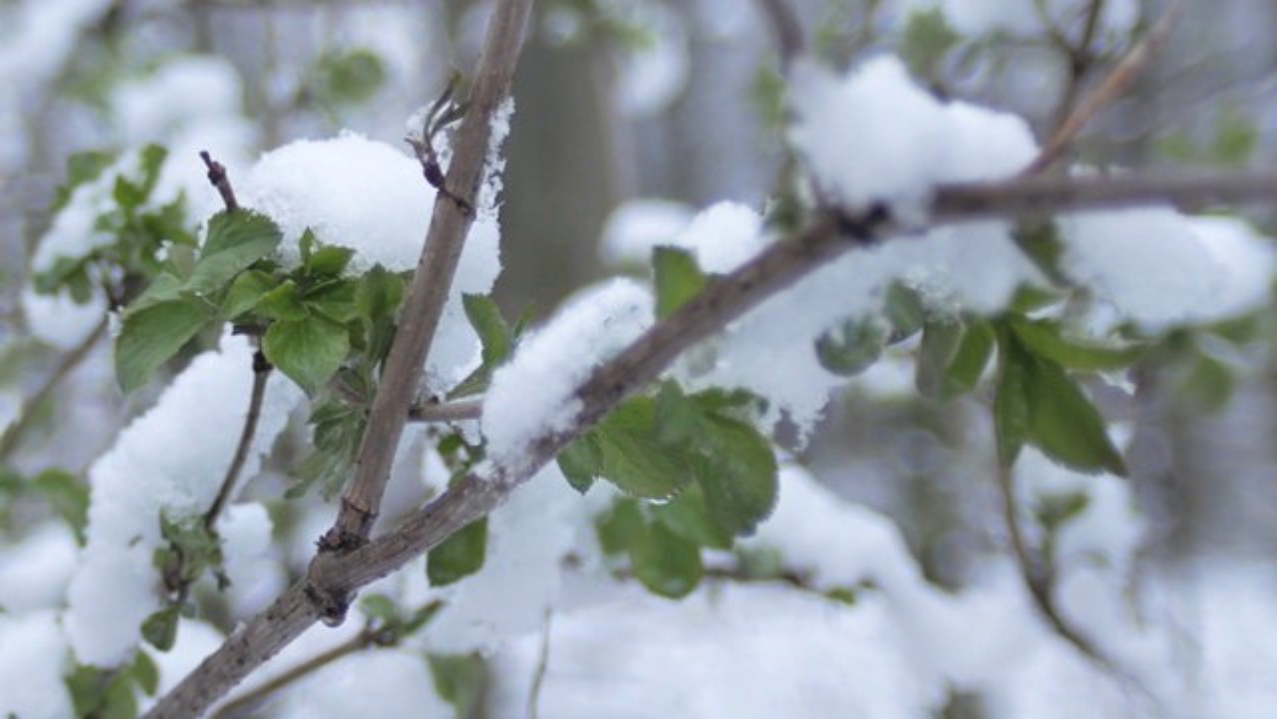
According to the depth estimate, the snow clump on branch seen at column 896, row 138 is thirty-three centimetres from the camera.
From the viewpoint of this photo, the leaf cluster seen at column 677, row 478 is forty-one centimetres away.
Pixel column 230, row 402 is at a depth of fifty-two centimetres.
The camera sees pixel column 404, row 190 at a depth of forty-four centimetres.
